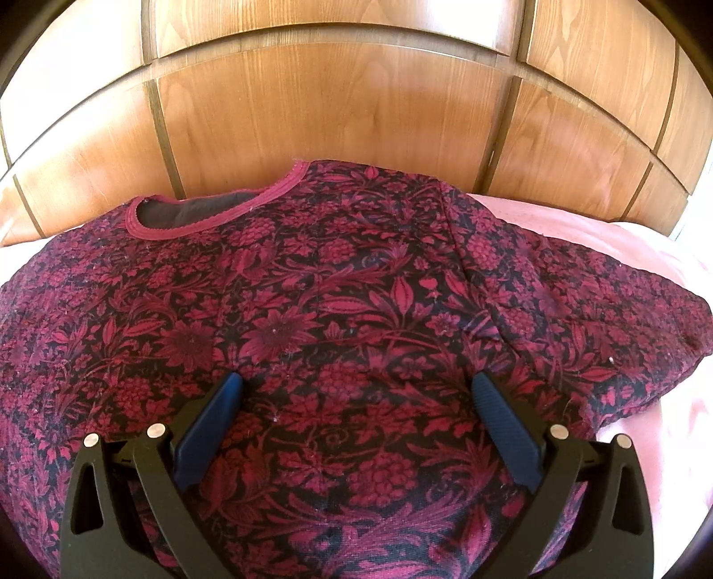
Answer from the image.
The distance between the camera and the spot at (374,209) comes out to 6.1 inches.
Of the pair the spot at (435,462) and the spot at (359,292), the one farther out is the spot at (359,292).
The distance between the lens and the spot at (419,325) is 4.4 inches.
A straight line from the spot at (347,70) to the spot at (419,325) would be 9.7 inches long.
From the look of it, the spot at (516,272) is 5.3 inches from the camera.
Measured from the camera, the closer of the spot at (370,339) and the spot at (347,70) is the spot at (370,339).
